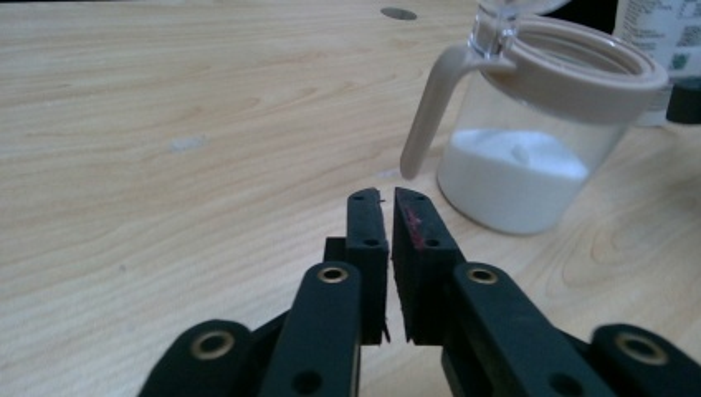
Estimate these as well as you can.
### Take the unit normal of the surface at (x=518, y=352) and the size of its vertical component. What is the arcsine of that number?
63°.

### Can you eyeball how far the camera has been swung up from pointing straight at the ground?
46°.

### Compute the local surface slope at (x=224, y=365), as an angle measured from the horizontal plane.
26°.

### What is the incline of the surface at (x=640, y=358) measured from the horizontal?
26°.

